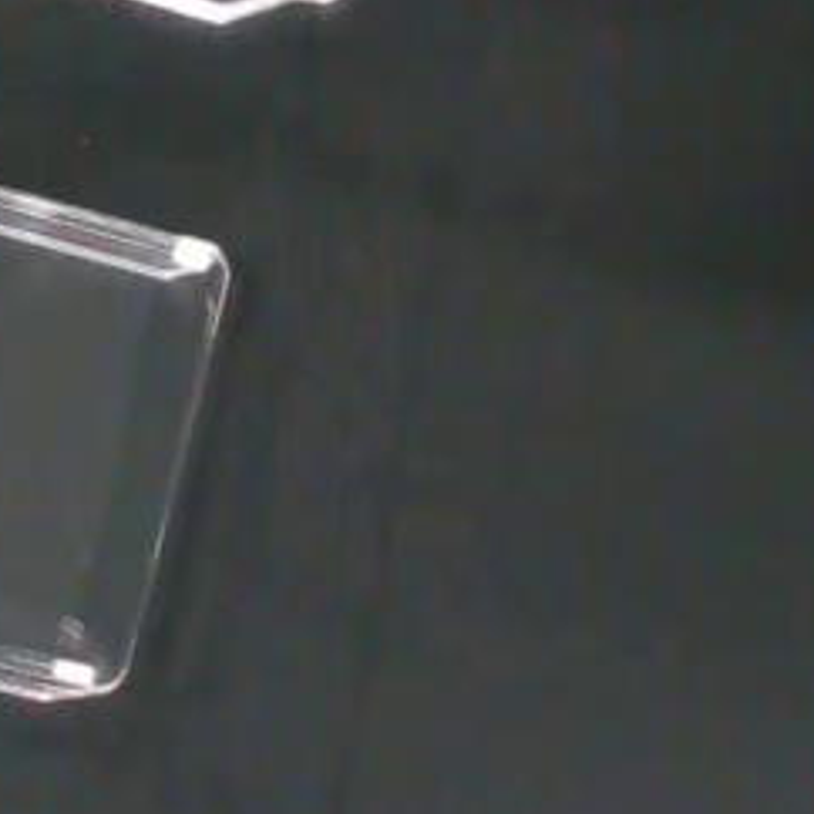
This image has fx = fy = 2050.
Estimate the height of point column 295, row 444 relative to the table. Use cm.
0.0

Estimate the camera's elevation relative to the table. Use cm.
34.8

